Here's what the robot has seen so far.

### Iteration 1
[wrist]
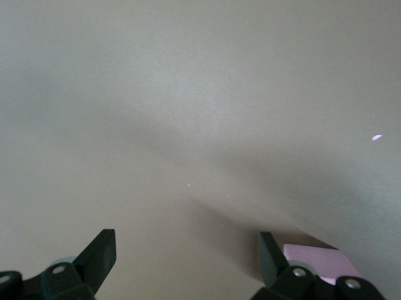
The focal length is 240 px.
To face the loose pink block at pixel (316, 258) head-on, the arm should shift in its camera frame down.
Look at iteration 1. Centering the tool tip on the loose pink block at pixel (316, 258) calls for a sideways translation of 0.128 m to the right.

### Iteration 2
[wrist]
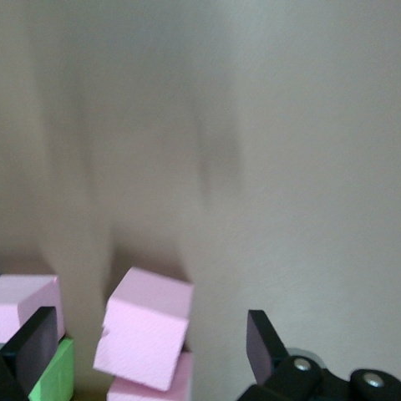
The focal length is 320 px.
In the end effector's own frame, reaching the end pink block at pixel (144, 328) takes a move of 0.010 m to the left, 0.031 m down and 0.062 m forward.
